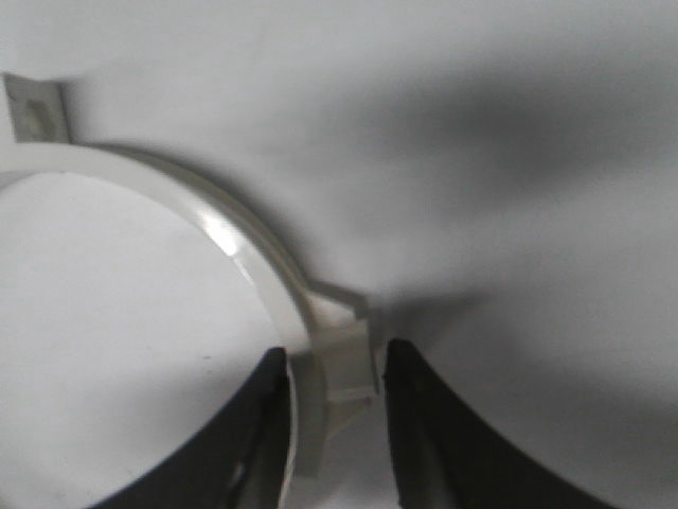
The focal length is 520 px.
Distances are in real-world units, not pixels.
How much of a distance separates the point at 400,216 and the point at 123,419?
0.092 m

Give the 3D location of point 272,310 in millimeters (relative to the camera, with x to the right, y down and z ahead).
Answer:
(-13, 14, 111)

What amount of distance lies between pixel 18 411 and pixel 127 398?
3.1 cm

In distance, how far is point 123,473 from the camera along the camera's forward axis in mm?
143

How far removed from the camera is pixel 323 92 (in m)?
0.127

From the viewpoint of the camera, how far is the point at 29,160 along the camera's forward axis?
12.0cm

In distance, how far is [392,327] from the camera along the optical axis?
133 millimetres

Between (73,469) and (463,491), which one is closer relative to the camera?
(463,491)

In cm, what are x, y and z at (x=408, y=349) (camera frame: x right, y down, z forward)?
(1.5, 2.3, 11.0)

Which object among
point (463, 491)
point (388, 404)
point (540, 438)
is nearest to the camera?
point (463, 491)

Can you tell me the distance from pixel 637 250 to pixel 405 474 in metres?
0.078

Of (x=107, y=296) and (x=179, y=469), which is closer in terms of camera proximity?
(x=179, y=469)

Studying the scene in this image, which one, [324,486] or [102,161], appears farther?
[324,486]

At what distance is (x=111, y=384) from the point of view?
14.1 cm

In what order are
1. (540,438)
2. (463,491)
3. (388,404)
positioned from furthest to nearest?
1. (540,438)
2. (388,404)
3. (463,491)

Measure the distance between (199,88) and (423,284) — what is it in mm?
74

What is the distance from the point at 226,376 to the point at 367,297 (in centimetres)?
4.3

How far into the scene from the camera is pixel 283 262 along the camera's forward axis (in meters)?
0.121

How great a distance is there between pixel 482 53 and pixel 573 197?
4.1 centimetres

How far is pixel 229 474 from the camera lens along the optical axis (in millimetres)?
68

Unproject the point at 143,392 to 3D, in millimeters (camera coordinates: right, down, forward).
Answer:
(-51, 40, 140)

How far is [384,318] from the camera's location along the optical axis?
0.132m

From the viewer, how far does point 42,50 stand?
0.131m
